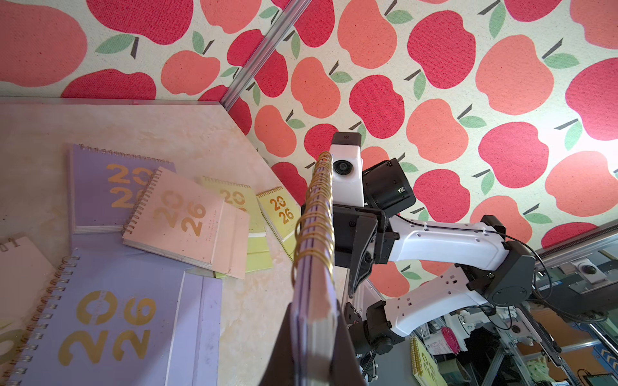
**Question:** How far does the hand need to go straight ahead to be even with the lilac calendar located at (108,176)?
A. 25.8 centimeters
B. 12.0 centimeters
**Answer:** A.

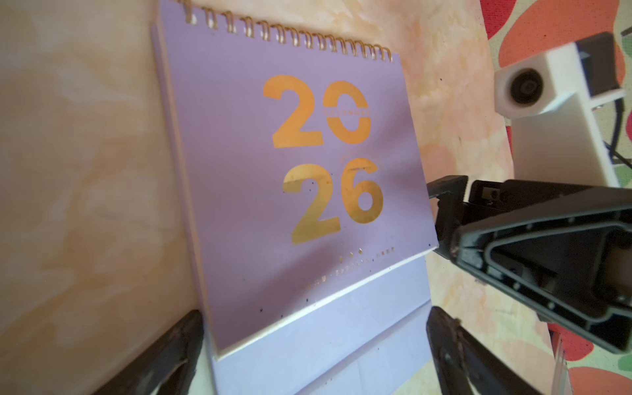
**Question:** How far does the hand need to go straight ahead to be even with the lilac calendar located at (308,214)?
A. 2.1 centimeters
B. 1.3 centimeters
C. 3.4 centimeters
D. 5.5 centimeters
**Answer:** C.

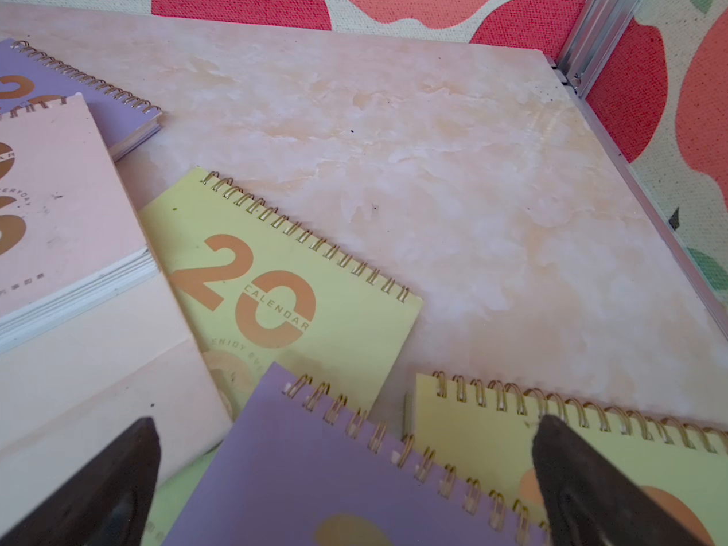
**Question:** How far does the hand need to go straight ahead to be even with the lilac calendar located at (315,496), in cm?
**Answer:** 1.4 centimeters

